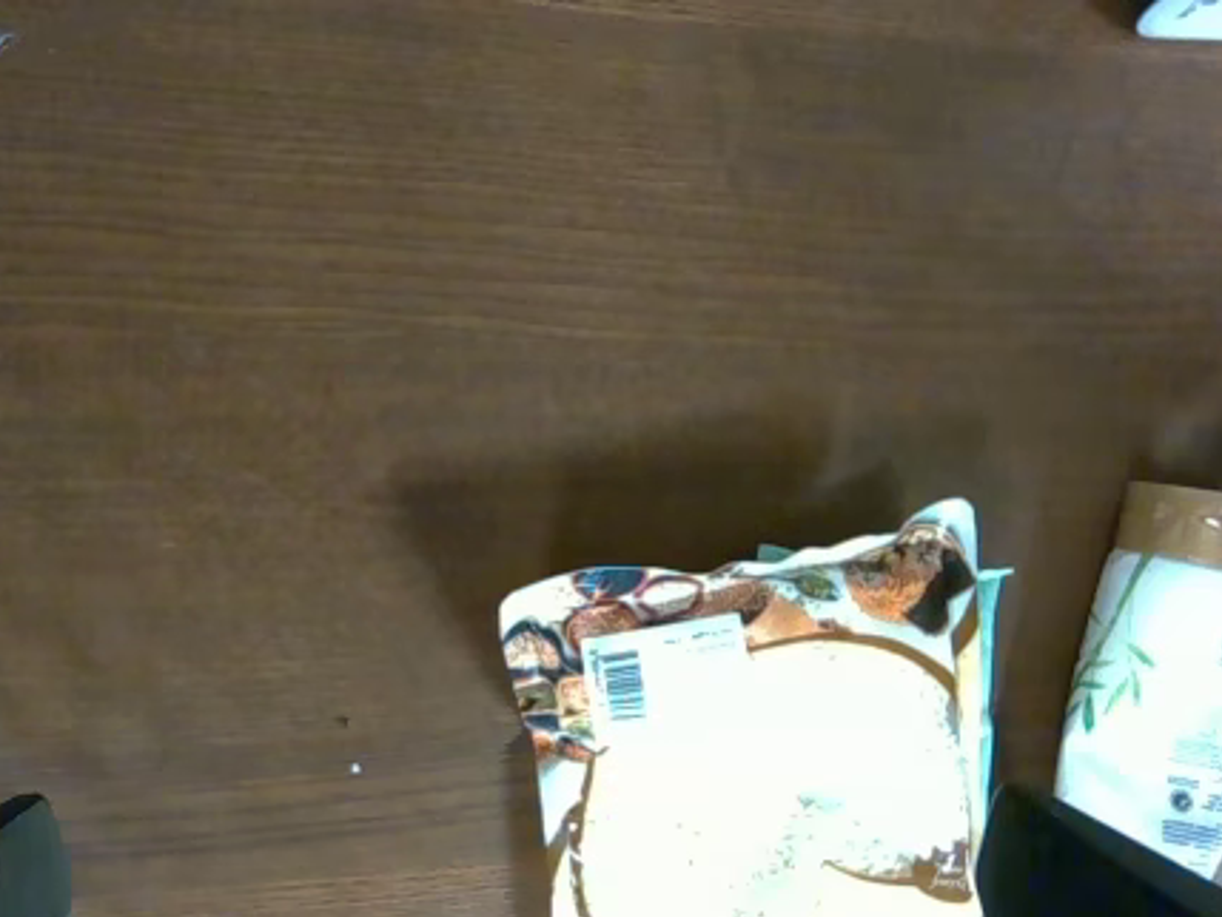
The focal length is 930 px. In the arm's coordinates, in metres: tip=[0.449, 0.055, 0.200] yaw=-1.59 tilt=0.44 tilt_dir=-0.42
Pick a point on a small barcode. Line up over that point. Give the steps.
Small barcode: at (619, 667)
Where the gripper would land: (405, 586)
Error right in the image ~ 0.062 m
Error up in the image ~ -0.021 m
Image right, in the arm's axes = (cos(yaw), sin(yaw)) = (cos(-1.59), sin(-1.59)) = (-0.019, -1.000)
Image up, in the arm's axes = (-sin(yaw), cos(yaw)) = (1.000, -0.019)
Move = error right * image right + error up * image up = 0.062 * (-0.019, -1.000) + (-0.021) * (1.000, -0.019) = (-0.022, -0.062) m
New position = tip + move = (0.449, 0.055) + (-0.022, -0.062) = (0.427, -0.007) m
Length of the move = sqrt((-0.022)**2 + (-0.062)**2) = 0.066 m
Lined up before the move (within 0.02 m)? 0.066 >= 0.02, so no
